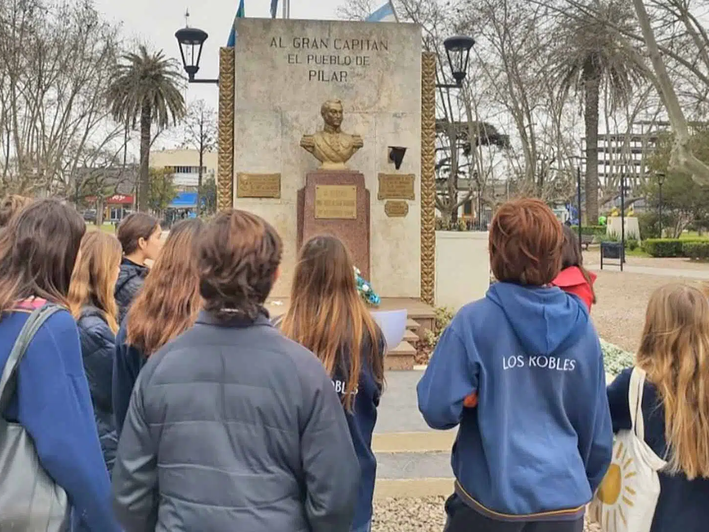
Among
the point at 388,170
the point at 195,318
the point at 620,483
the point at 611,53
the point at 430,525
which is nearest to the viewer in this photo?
the point at 195,318

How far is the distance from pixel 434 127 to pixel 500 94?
1427 centimetres

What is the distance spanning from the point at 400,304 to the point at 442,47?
648 inches

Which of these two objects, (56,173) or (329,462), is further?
(56,173)

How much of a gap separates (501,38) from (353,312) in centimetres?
2014

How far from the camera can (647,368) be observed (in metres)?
2.50

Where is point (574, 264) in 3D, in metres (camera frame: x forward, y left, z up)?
(3.46, -1.13, 0.01)

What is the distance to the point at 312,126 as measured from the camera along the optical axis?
10.1 metres

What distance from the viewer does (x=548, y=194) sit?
1087 inches

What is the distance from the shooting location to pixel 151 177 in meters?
48.8

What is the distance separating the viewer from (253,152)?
32.5ft

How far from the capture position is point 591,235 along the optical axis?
36.7 meters

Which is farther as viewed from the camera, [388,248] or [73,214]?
[388,248]

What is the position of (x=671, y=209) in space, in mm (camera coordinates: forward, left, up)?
(39023, -18337, 3267)

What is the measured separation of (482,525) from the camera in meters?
2.17

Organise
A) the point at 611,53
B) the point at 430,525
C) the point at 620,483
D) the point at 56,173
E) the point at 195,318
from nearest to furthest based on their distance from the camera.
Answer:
the point at 195,318
the point at 620,483
the point at 430,525
the point at 611,53
the point at 56,173

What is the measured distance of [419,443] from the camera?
5.08 metres

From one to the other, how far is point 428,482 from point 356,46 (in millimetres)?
7577

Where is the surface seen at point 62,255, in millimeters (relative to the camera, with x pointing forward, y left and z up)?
(2111, 938, 34)

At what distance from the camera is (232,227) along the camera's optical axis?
1.79 metres

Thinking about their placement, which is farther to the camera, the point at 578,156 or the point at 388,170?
the point at 578,156

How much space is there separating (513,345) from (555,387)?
19 centimetres

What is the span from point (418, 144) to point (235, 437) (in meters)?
8.89
